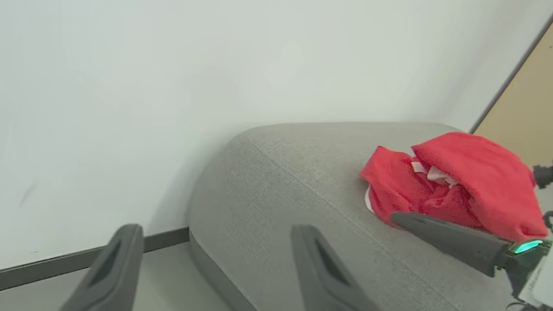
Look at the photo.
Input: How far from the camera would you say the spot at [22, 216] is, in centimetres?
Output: That's 47.8 centimetres.
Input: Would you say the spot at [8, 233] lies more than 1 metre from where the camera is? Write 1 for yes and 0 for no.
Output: 0
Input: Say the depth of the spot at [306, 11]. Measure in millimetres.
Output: Around 645 millimetres.
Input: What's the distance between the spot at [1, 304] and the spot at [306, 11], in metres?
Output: Roughly 0.660 metres in a straight line.
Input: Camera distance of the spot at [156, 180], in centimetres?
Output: It's about 62.6 centimetres away.
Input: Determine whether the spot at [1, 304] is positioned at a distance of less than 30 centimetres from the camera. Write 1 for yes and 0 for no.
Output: 0
